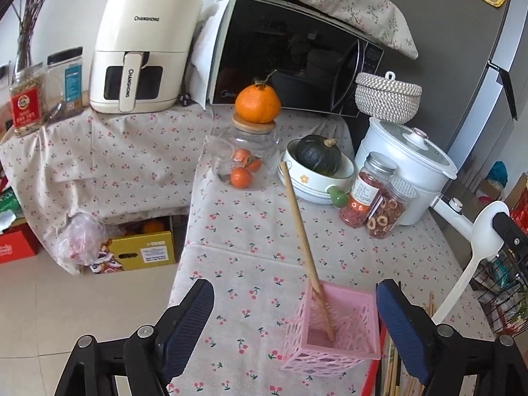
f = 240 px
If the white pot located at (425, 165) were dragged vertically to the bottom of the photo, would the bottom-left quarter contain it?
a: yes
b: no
b
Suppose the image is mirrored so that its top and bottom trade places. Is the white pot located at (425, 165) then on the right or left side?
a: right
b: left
a
